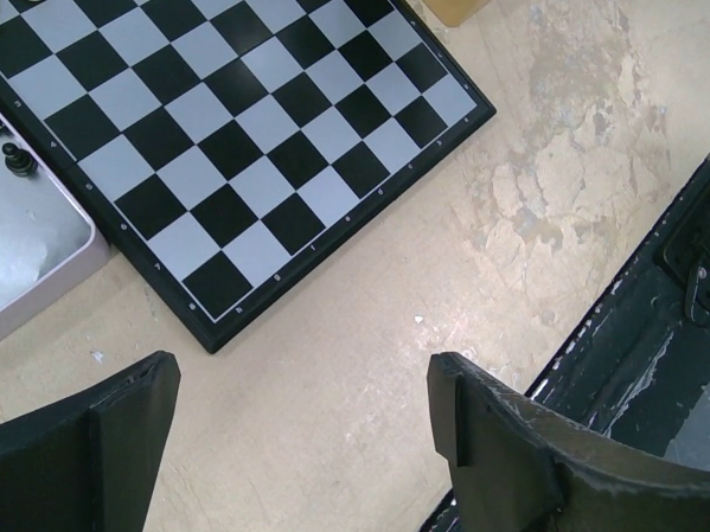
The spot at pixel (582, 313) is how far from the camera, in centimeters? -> about 40.8 cm
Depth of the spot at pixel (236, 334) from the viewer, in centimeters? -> about 31.6 cm
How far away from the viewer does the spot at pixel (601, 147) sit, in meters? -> about 0.448 m
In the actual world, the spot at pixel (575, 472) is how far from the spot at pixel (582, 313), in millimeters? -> about 373 mm
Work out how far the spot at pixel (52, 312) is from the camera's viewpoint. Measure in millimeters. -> about 295 mm
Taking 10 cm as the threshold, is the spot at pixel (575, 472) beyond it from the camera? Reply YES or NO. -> NO
